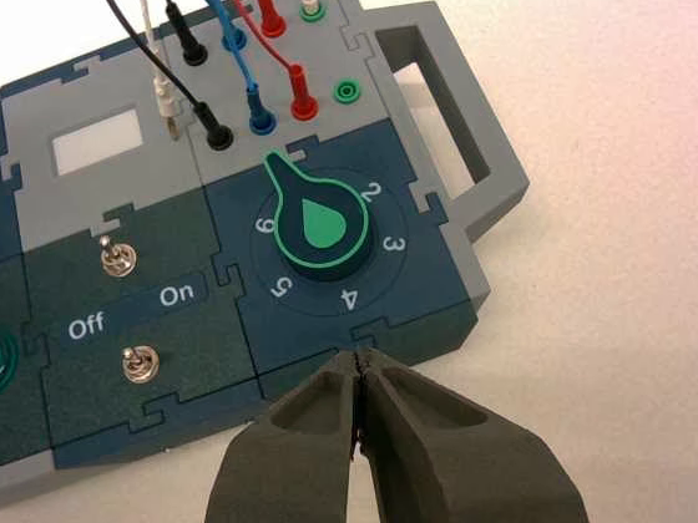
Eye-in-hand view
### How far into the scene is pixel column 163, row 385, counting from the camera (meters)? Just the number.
0.233

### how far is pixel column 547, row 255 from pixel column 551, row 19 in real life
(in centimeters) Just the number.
17.5

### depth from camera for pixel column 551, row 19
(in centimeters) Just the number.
37.7

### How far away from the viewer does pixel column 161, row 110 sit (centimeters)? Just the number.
25.6

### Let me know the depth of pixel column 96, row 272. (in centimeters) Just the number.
25.3

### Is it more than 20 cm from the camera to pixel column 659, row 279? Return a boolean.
true

